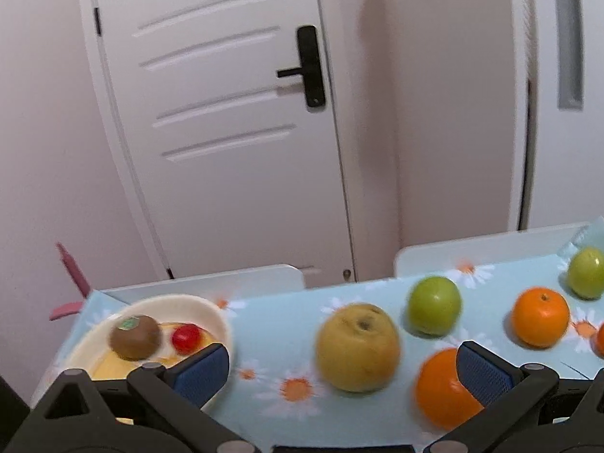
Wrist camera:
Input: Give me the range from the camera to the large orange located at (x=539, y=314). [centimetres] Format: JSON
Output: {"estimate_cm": 27.9}
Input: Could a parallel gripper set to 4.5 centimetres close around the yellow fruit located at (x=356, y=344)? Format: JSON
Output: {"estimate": false}
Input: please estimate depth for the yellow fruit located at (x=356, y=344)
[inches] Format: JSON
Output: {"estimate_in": 10.3}
